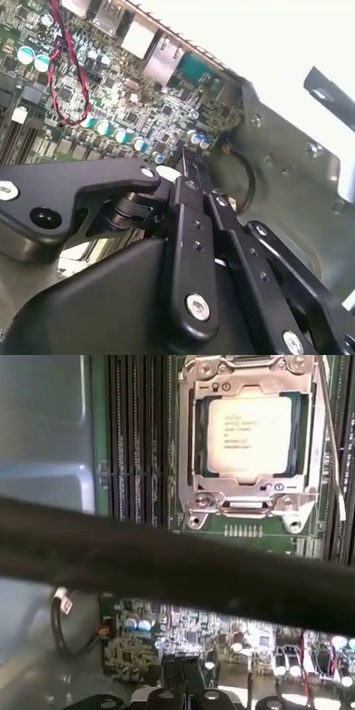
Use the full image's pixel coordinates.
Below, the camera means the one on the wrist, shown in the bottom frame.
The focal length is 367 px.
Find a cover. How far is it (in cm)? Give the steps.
Position in the image: (191, 435)
Edge pixels: (179, 440), (335, 433)
Apparent size = sqrt((335 - 179)^2 + (440 - 433)^2) = 156 px
Real size ≈ 8.1 cm
Depth = focal length * real size / apparent size = 367 * 8.1 / 156 = 19.1 cm
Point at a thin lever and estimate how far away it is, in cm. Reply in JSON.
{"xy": [330, 435], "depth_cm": 18.7}
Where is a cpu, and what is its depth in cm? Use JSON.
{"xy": [254, 429], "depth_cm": 19.1}
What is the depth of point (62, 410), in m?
0.187
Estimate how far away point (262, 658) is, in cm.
22.5
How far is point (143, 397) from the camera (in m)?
0.205
